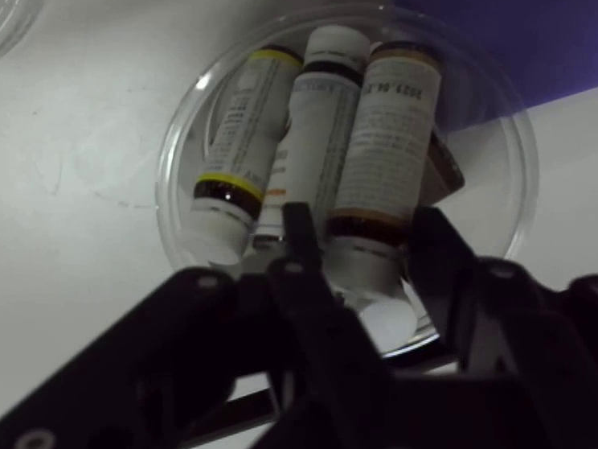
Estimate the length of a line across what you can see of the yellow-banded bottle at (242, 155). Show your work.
Physical span ~ 2.2 cm
Edges: (210, 145), (271, 164)
Apparent span = sqrt((271 - 210)**2 + (164 - 145)**2) = 64 px
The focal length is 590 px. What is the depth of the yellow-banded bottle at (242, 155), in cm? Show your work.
Depth = focal length * physical span / apparent span = 590 * 2.2 / 64 = 20.3 cm
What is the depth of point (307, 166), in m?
0.183
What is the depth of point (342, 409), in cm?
7.8
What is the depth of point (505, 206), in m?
0.268
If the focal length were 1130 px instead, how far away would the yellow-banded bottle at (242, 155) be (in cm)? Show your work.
Depth = focal length * physical span / apparent span = 1130 * 2.2 / 64 = 38.8 cm
